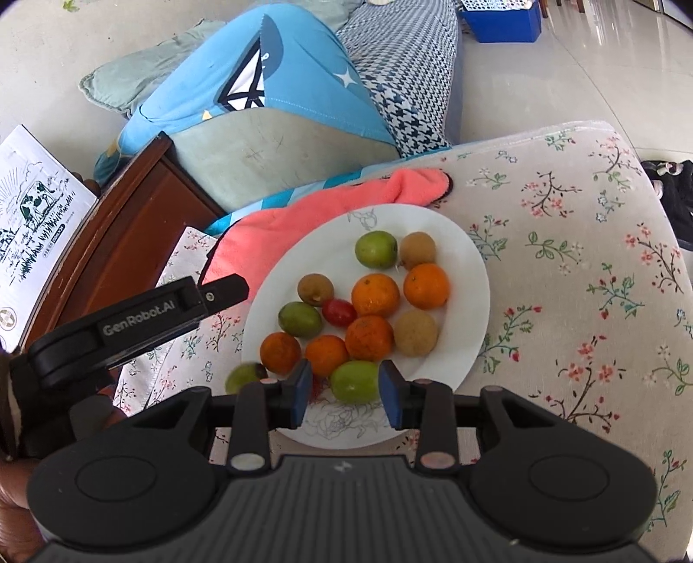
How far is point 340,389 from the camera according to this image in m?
0.19

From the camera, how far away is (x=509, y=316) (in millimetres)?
189

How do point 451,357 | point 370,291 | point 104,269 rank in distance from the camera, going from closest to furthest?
1. point 451,357
2. point 370,291
3. point 104,269

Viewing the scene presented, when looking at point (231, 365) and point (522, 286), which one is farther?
point (231, 365)

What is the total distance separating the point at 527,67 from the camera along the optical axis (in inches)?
34.69

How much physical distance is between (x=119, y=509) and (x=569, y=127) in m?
0.40

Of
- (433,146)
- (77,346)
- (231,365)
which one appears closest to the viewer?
(77,346)

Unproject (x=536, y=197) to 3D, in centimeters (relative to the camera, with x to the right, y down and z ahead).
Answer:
(16.1, -7.8, 22.4)

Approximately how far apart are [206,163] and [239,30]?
0.23m

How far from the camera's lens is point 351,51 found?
582 mm

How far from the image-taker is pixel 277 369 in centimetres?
23.3

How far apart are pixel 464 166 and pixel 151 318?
0.29 m

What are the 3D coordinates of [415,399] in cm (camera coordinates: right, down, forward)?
(2.3, 3.3, 9.4)

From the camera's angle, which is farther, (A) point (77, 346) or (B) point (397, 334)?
(B) point (397, 334)

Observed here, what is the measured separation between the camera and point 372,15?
2.852ft

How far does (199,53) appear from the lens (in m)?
0.28

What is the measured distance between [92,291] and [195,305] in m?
0.33

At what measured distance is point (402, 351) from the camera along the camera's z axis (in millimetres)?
197

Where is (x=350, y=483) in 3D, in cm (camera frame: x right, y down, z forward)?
(0.1, 3.4, 5.1)

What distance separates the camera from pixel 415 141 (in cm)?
44.7

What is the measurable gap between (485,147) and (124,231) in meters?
0.47

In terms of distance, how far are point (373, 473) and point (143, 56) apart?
98.7 centimetres

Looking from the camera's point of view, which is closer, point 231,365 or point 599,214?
point 599,214
